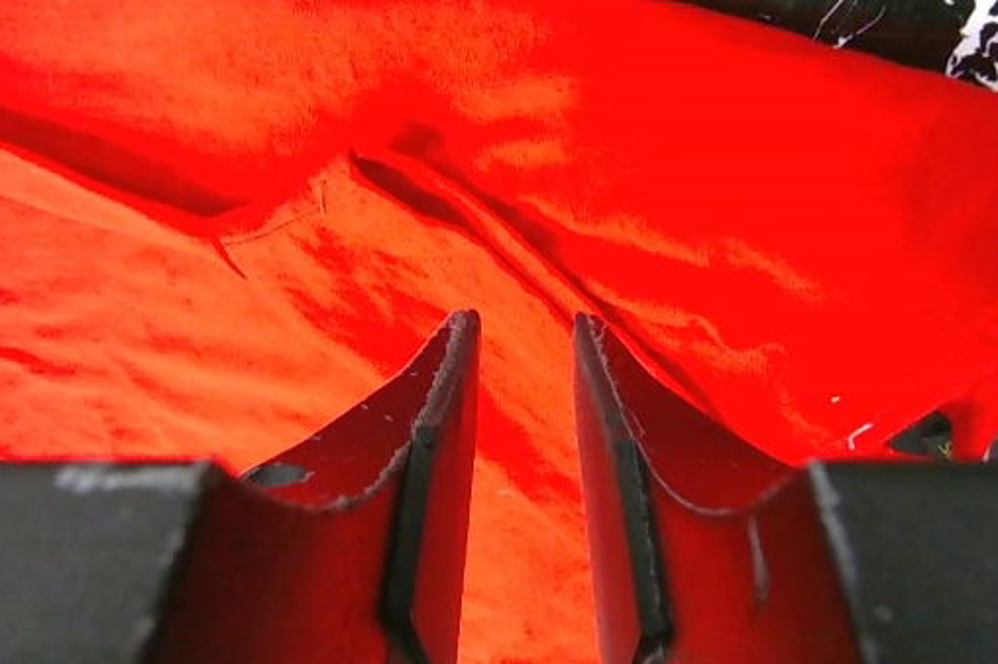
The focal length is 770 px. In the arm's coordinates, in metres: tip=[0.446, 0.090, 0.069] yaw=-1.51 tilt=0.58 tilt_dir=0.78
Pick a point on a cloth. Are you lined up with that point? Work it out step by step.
Cloth: pixel (207, 175)
Where the gripper would land: (610, 222)
Gap right in the image ≈ -0.139 m
Gap up in the image ≈ -0.009 m (measured in the arm's xy plane; from this camera angle, the point appears above the landing spot)
Image right, in the arm's axes = (cos(yaw), sin(yaw)) = (cos(-1.51), sin(-1.51)) = (0.061, -0.998)
Image up, in the arm's axes = (-sin(yaw), cos(yaw)) = (0.998, 0.061)
Move = gap right × image right + gap up × image up = -0.139 × (0.061, -0.998) + (-0.009) × (0.998, 0.061) = (-0.017, 0.138) m
New position = tip + move = (0.446, 0.090) + (-0.017, 0.138) = (0.429, 0.228) m
Length of the move = √((-0.017)² + 0.138²) = 0.139 m
Lined up (within 0.02 m)? 0.139 ≥ 0.02, so no
